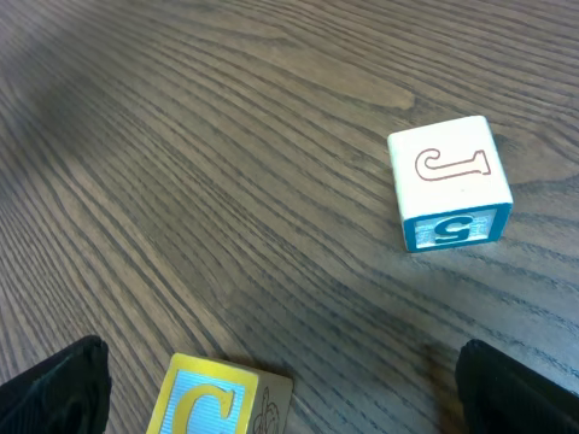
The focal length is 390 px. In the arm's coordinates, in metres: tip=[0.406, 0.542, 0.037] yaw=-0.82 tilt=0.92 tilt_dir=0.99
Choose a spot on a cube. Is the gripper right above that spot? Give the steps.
Cube: at (455, 198)
Going straight down, the gripper lands at: (328, 372)
Error right in the picture: about 0.045 m
Error up in the picture: about 0.043 m
Picture right, in the arm's axes = (cos(yaw), sin(yaw)) = (cos(-0.82), sin(-0.82)) = (0.682, -0.731)
Picture up, in the arm's axes = (-sin(yaw), cos(yaw)) = (0.731, 0.682)
Move = error right * picture right + error up * picture up = 0.045 * (0.682, -0.731) + 0.043 * (0.731, 0.682) = (0.062, -0.004) m
New position = tip + move = (0.406, 0.542) + (0.062, -0.004) = (0.468, 0.538) m
Distance to move = sqrt(0.062^2 + (-0.004)^2) = 0.062 m
Lined up (within 0.02 m)? 0.062 >= 0.02, so no
